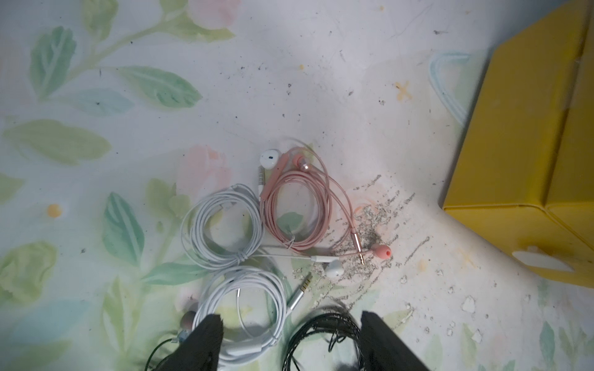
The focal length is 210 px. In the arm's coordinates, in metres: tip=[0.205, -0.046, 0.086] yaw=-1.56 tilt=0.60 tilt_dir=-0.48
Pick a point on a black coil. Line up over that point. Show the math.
Black coil: at (324, 334)
Going straight down, the gripper lands at: (261, 272)
Error right in the picture ≈ 0.055 m
Error up in the picture ≈ -0.056 m
Picture right, in the arm's axes = (cos(yaw), sin(yaw)) = (cos(-1.56), sin(-1.56)) = (0.011, -1.000)
Picture up, in the arm's axes = (-sin(yaw), cos(yaw)) = (1.000, 0.011)
Move = error right * picture right + error up * picture up = 0.055 * (0.011, -1.000) + (-0.056) * (1.000, 0.011) = (-0.055, -0.056) m
New position = tip + move = (0.205, -0.046) + (-0.055, -0.056) = (0.150, -0.102) m
Length of the move = sqrt((-0.055)^2 + (-0.056)^2) = 0.078 m
Lined up before moving (within 0.02 m)? 0.078 >= 0.02, so no
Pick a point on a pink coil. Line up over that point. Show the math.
Pink coil: at (298, 209)
Going straight down, the gripper lands at: (261, 272)
Error right in the picture ≈ 0.032 m
Error up in the picture ≈ 0.046 m
Picture right, in the arm's axes = (cos(yaw), sin(yaw)) = (cos(-1.56), sin(-1.56)) = (0.011, -1.000)
Picture up, in the arm's axes = (-sin(yaw), cos(yaw)) = (1.000, 0.011)
Move = error right * picture right + error up * picture up = 0.032 * (0.011, -1.000) + 0.046 * (1.000, 0.011) = (0.046, -0.031) m
New position = tip + move = (0.205, -0.046) + (0.046, -0.031) = (0.251, -0.077) m
Length of the move = sqrt(0.046^2 + (-0.031)^2) = 0.055 m
Lined up before moving (within 0.02 m)? 0.055 >= 0.02, so no
